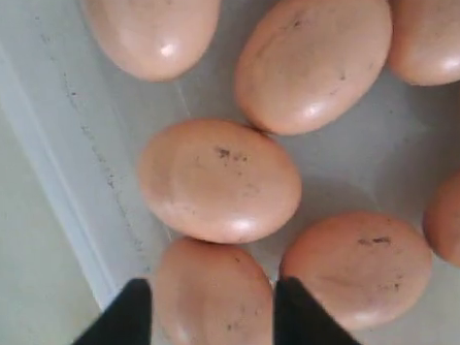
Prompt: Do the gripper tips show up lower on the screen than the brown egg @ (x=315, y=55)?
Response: Yes.

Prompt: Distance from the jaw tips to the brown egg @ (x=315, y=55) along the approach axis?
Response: 0.055 m forward.

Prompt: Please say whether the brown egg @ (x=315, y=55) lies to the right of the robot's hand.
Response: Yes.

